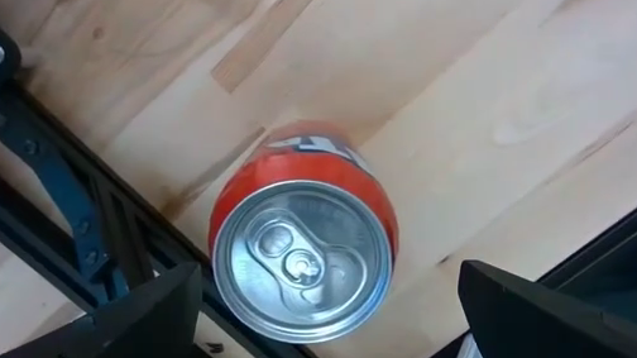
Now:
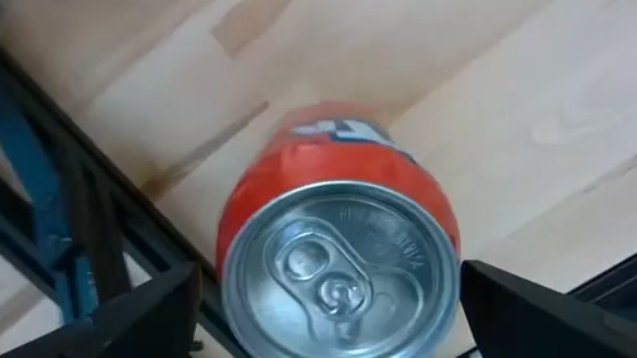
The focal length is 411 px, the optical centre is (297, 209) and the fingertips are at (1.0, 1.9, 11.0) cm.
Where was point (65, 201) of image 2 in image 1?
[100, 224]
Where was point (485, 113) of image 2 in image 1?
[450, 122]
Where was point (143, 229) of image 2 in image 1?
[164, 245]
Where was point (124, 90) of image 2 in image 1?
[140, 128]
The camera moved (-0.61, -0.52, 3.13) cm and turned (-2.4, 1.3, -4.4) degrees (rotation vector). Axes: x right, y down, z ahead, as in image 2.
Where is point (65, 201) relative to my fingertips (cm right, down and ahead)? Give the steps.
In image 1: (100, 224)
Lens distortion: small, but there's too little parallax to triangulate reliably
Estimated depth ≈ 16.9 cm
Right of the camera = (x − centre x) × depth / focal length = (65 − 297) × 16.9 / 411 = -9.5 cm
Down from the camera = (y − centre y) × depth / focal length = (201 − 209) × 16.9 / 411 = -0.3 cm
Offset = (right, down, depth) − fingertips = (-9.5, -0.3, 16.9) − (1.0, 1.9, 11.0) = (-10.5, -2.2, 5.9) cm
Would closing now pinch that exact spot? no
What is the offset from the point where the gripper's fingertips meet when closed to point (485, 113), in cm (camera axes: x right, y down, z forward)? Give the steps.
In image 1: (450, 122)
Lens distortion: small
Corrected for the turn = (450, 122) rotated by (2.4, -1.3, 4.4) degrees = (448, 116)
Parallax in x = 448 − 485 = -37 px
Pixels from centre = 448 − 297 = 151 px
Depth = (focal length × move right − pixels from centre × move ahead) / parallax = (411 × (-0.61) − 151 × 3.13) / (-37) = (-250.71 − 472.63) / (-37) = -723.34 / (-37) = 19.5 cm
Right of the camera = (x − centre x) × depth / focal length = (485 − 297) × 19.5 / 411 = 8.9 cm
Down from the camera = (y − centre y) × depth / focal length = (113 − 209) × 19.5 / 411 = -4.6 cm
Offset = (right, down, depth) − fingertips = (8.9, -4.6, 19.5) − (1.0, 1.9, 11.0) = (7.9, -6.5, 8.5) cm
Would closing now pinch that exact spot? no
